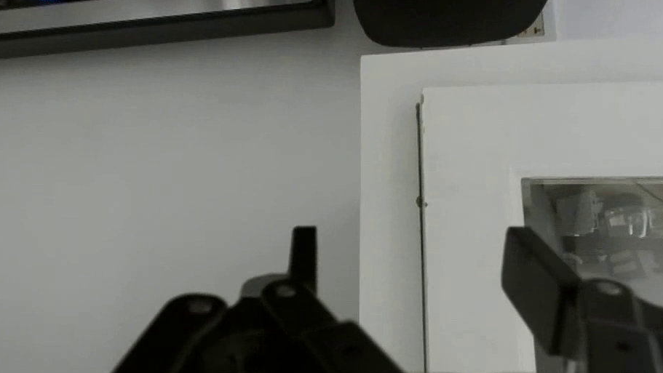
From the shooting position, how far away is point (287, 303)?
11.8 centimetres

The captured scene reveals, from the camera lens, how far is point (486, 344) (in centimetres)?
30.7

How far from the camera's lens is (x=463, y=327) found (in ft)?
1.024

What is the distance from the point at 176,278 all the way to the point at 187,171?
0.142m

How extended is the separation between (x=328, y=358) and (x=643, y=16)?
2.463ft

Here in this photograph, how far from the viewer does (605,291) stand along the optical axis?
4.86 inches

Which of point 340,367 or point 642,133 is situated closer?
point 340,367

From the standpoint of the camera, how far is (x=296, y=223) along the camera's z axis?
2.172ft

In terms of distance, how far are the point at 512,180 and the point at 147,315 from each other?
50.0 centimetres

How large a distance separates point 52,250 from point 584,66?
0.663m

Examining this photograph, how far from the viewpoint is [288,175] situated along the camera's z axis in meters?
0.681

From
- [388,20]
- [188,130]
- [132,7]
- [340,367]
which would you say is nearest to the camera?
[340,367]

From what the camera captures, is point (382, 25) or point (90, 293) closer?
point (382, 25)

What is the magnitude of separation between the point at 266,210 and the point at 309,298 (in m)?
0.558

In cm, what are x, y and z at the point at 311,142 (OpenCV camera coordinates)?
(-2.7, -5.6, 68.8)

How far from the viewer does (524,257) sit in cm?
15.2

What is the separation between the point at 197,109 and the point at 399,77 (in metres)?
0.430

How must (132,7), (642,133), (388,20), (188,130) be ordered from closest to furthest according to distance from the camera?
(642,133)
(388,20)
(132,7)
(188,130)

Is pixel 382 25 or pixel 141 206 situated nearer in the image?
pixel 382 25

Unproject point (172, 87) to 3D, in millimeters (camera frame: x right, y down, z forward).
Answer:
(-222, -138, 741)

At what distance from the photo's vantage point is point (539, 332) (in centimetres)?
14.2

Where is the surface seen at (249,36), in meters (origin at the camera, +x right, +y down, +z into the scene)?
(-0.114, -0.209, 0.745)

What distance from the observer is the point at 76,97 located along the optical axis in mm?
761
